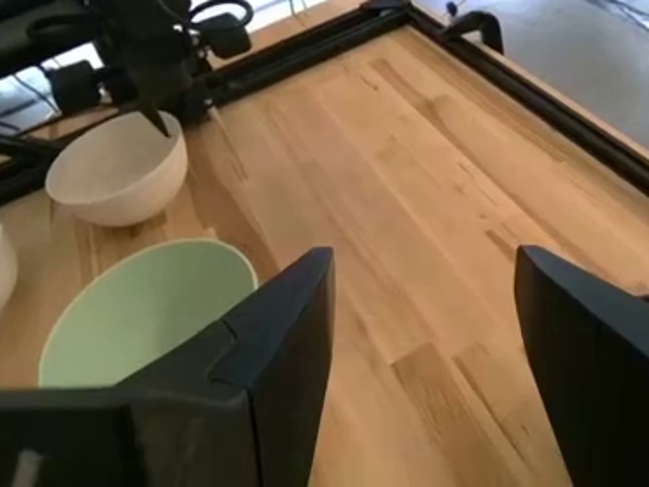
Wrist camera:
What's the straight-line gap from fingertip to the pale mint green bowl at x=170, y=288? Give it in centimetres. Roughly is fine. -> Around 41 centimeters
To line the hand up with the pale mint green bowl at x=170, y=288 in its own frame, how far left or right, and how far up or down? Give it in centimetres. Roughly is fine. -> Left 18 centimeters / down 20 centimeters
